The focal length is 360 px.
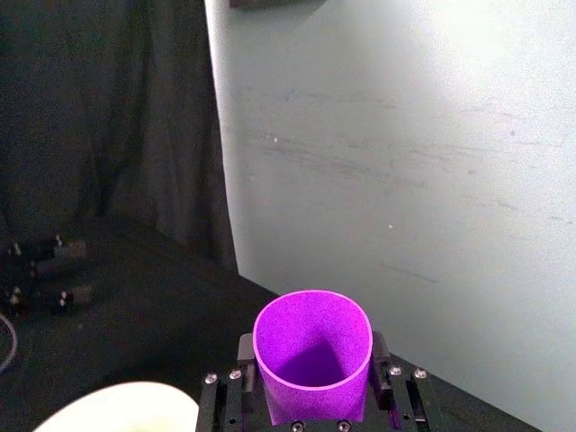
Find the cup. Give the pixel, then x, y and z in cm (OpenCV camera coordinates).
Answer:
[311,347], at (1.2, 6.4, 17.3)

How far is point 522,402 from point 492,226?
1.107 feet

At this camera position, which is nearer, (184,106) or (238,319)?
(238,319)

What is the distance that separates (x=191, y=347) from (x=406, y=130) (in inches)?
20.00

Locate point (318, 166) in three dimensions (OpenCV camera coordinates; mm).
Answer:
(69, -113, 796)

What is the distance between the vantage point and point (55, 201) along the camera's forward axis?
78.6 centimetres

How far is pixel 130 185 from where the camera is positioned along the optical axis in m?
0.889

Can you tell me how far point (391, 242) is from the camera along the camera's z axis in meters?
0.724

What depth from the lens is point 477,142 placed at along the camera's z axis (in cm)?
57.3

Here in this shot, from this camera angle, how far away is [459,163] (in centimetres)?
59.9

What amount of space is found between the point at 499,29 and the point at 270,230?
2.141 feet

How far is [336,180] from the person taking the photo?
2.542ft

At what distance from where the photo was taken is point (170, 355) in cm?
43.4

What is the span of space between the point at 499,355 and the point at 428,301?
14.8 cm

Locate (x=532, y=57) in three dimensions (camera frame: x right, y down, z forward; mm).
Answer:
(348, -227, 499)

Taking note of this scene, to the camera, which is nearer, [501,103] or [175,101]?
[501,103]

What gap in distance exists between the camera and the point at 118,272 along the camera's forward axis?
611mm

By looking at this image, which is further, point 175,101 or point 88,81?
point 175,101
